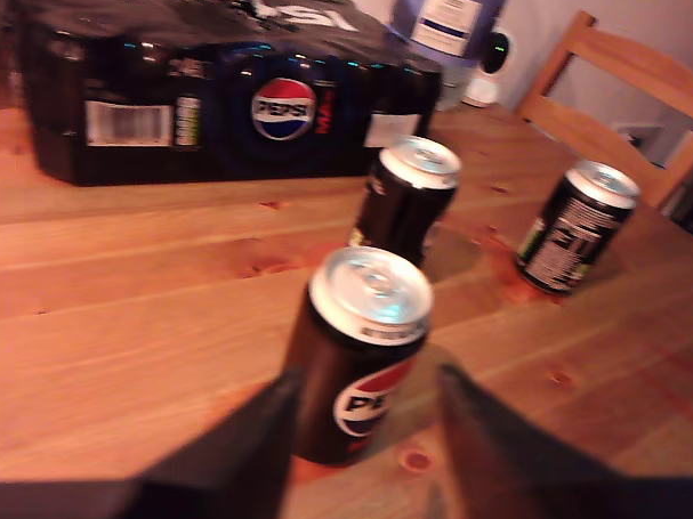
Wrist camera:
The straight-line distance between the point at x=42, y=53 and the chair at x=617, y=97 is 134.1 cm.
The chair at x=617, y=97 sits 132.3 cm from the camera.
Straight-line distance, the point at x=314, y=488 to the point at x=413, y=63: 42.5 cm.
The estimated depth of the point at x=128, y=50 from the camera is 38.1 cm.
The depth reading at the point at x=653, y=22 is 116.2 cm.
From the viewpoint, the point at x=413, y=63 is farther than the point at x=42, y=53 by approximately 16.9 cm.
